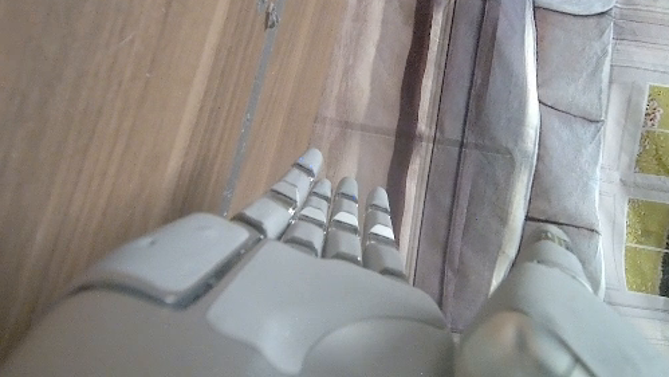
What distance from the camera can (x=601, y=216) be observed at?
1.556ft

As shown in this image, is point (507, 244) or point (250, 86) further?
point (507, 244)

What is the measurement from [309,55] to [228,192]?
222 millimetres

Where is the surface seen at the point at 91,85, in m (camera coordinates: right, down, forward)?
(-0.092, -0.037, 0.126)

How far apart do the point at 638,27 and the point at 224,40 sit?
2.363ft

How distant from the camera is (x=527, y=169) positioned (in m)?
0.463

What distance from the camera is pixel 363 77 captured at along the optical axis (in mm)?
530

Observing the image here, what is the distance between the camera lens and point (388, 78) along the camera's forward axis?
52.4cm

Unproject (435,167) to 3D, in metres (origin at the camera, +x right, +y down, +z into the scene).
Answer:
(0.177, -0.035, 0.501)

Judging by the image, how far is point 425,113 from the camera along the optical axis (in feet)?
1.660

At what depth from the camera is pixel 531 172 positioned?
1.516 feet

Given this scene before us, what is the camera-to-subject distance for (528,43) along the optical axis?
48.5 centimetres

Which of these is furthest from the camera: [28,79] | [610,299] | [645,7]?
[645,7]

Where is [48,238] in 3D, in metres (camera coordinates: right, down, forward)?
(-0.106, 0.017, 0.125)

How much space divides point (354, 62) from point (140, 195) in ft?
1.467

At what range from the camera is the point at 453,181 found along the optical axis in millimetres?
494

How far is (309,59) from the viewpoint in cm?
40.7

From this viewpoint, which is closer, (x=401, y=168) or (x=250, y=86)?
(x=250, y=86)

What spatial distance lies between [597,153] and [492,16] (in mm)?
296

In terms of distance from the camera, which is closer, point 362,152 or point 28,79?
point 28,79

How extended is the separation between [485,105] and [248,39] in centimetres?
40.5

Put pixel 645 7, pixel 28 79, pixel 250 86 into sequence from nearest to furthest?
pixel 28 79 → pixel 250 86 → pixel 645 7
